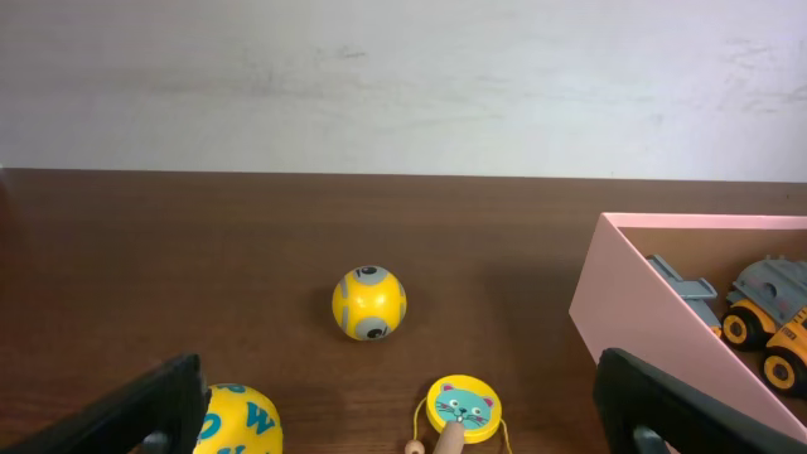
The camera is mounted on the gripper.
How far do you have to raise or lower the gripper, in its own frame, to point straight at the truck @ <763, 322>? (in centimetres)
Move the gripper 13.0 cm down.
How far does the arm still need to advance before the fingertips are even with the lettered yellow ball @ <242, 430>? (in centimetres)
6.2 cm forward.
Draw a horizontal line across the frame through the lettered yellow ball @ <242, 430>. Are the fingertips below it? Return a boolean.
False.
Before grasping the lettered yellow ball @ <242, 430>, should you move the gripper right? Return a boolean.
false
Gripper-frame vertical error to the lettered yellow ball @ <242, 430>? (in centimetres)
Move 10.2 cm down.
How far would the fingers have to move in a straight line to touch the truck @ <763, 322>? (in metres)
My estimate: 0.354 m.
